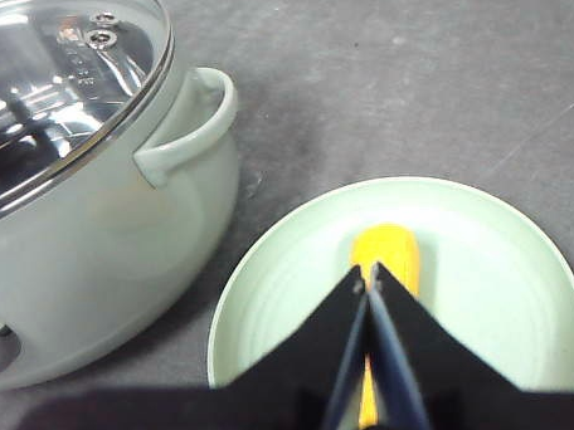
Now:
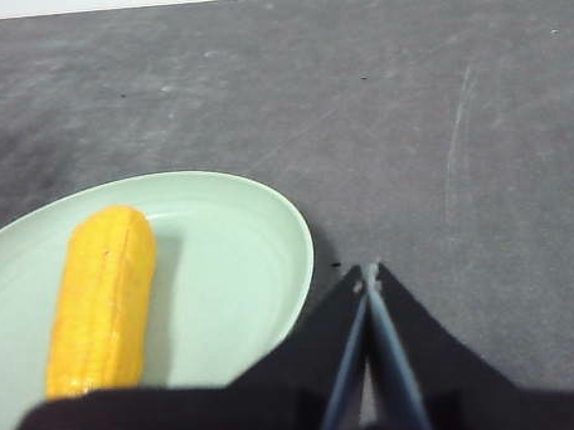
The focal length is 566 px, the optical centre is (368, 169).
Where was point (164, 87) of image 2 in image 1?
[395, 38]
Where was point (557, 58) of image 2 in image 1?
out of view
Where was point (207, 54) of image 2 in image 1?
out of view
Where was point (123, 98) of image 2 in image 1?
[357, 48]
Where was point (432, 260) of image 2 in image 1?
out of view
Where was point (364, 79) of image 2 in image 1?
out of view
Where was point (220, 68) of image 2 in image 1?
[451, 18]
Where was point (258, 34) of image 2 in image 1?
out of view
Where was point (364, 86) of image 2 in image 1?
out of view
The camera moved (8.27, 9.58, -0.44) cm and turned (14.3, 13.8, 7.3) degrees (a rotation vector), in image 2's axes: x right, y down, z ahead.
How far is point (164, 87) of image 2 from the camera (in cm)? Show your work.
Match in image 1: (395, 38)
Lens distortion: small
Without the rotation = (395, 38) rotated by (-14.3, -13.8, -7.3) degrees = (250, 187)
Disparity in y = 187 - 87 = 100 px
Pixels from centre = 187 - 169 = 18 px
Depth = (focal length * move down - pixels from centre * move ahead) / disparity = (566 * 9.58 - 18 * (-0.44)) / 100 = (5422.28 - (-7.92)) / 100 = 5430.2 / 100 = 54.3 cm
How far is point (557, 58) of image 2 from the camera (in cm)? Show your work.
Match in image 1: out of view, so can't triangulate
Depth by eye: about 51.5 cm
